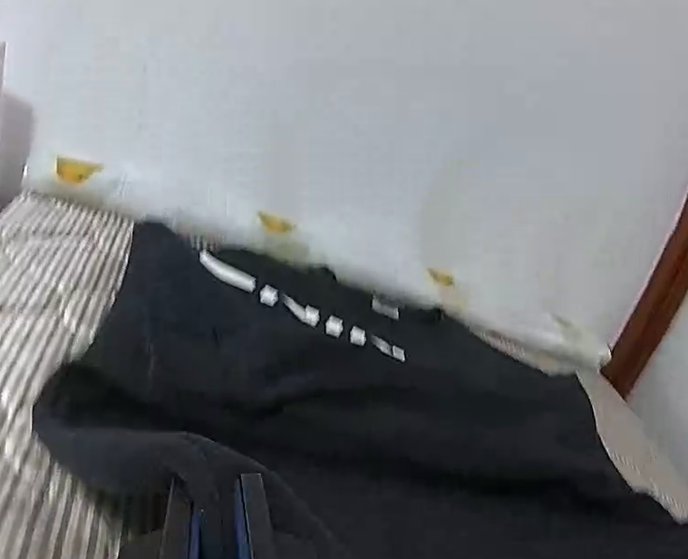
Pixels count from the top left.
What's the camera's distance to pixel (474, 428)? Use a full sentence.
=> From where the picture was taken, pixel (474, 428) is about 0.413m away.
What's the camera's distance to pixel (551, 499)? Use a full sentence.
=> From where the picture was taken, pixel (551, 499) is about 0.390m away.
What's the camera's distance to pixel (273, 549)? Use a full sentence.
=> From where the picture was taken, pixel (273, 549) is about 0.086m away.
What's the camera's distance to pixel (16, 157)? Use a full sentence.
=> From where the picture was taken, pixel (16, 157) is about 0.565m away.
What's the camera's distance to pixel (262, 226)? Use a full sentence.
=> From where the picture was taken, pixel (262, 226) is about 0.629m away.
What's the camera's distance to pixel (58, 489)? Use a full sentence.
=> From where the picture was taken, pixel (58, 489) is about 0.241m away.
